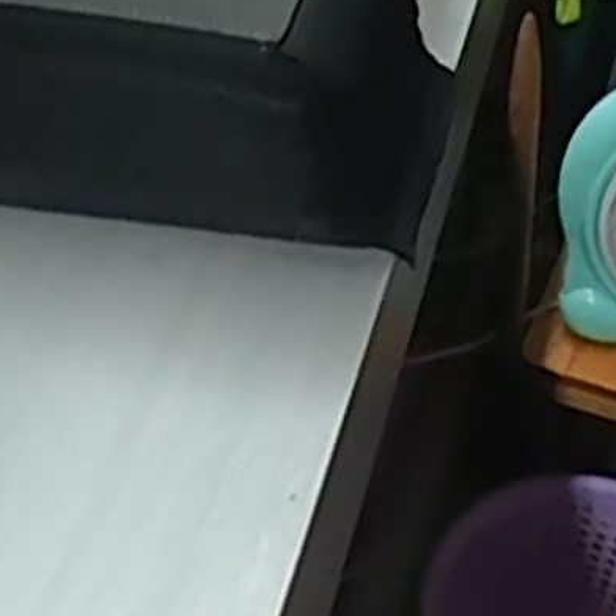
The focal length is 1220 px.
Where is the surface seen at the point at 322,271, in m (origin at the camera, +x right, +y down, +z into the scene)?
(0.008, -0.018, 0.603)

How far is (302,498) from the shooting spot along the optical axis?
515 mm

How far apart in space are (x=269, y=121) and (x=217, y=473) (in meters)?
0.16

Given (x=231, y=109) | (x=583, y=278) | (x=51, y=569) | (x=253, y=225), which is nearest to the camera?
(x=51, y=569)

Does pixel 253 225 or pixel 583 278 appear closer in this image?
pixel 253 225

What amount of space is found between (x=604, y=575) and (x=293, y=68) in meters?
0.72

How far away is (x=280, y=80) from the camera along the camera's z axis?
0.54 metres

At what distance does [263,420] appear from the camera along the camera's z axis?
54.7 cm

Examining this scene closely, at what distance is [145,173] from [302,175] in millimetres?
77

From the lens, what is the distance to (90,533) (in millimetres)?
512

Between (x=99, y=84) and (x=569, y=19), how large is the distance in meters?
0.51

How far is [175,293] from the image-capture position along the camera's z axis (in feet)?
1.95

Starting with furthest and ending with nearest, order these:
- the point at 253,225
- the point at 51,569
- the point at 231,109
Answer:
the point at 253,225 → the point at 231,109 → the point at 51,569

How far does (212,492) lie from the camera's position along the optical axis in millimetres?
524

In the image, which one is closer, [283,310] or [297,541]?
[297,541]

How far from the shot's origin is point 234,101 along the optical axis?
55.1 cm

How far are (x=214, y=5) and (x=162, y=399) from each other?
0.24 metres

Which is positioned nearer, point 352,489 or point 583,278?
point 352,489

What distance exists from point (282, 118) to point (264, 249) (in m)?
0.08

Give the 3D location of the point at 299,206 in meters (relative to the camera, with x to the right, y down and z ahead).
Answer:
(-0.004, -0.049, 0.594)

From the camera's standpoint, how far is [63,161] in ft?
1.96

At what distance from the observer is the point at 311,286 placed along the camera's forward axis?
0.60 meters

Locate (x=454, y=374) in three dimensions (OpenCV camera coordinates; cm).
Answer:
(14.7, 6.7, 121.4)
